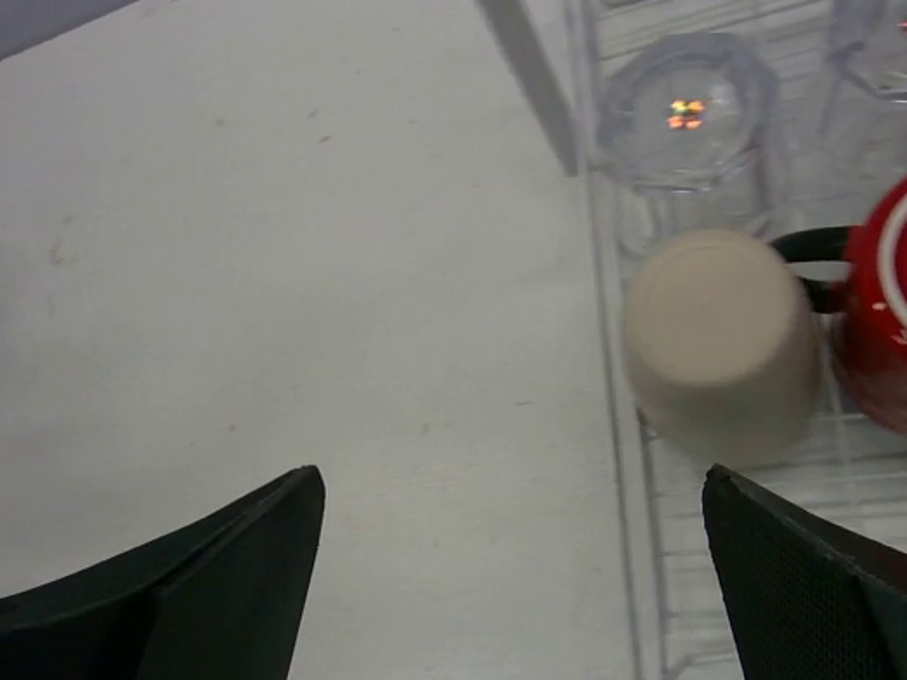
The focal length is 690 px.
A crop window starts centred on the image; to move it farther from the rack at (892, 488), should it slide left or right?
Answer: left
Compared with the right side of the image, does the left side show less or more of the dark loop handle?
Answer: less
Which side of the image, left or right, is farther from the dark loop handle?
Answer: left
